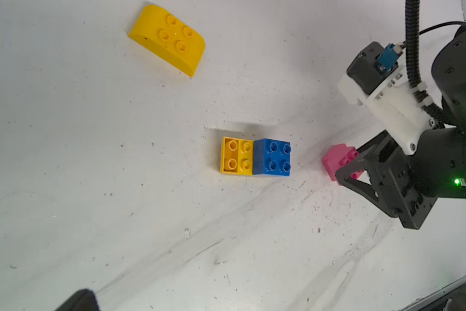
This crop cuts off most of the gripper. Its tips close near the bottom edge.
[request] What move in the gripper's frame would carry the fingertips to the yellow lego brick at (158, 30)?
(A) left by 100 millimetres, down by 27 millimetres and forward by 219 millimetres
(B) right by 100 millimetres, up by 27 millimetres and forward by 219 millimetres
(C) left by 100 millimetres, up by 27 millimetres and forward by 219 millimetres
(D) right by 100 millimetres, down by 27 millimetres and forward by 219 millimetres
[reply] (C) left by 100 millimetres, up by 27 millimetres and forward by 219 millimetres
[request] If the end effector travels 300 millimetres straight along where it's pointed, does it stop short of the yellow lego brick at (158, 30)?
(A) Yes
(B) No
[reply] (B) No
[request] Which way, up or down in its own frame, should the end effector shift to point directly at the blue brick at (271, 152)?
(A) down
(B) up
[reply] (A) down
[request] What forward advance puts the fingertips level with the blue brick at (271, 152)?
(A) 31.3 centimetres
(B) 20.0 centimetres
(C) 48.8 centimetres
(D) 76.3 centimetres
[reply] (B) 20.0 centimetres
